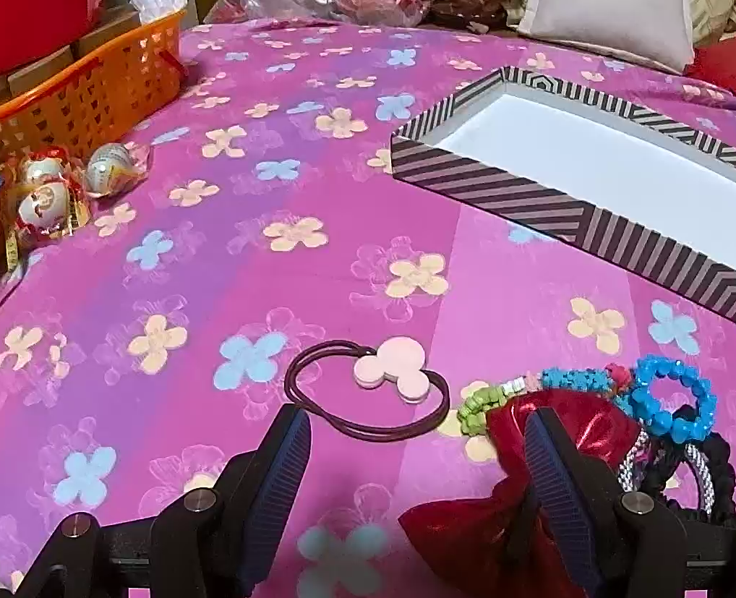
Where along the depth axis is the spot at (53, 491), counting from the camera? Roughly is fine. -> 17 cm
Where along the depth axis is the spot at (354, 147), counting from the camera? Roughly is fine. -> 37 cm
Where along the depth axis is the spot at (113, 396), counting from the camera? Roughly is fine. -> 21 cm
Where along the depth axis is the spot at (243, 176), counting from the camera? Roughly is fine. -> 35 cm
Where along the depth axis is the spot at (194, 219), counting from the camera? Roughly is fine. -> 31 cm
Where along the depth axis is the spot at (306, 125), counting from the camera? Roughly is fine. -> 38 cm
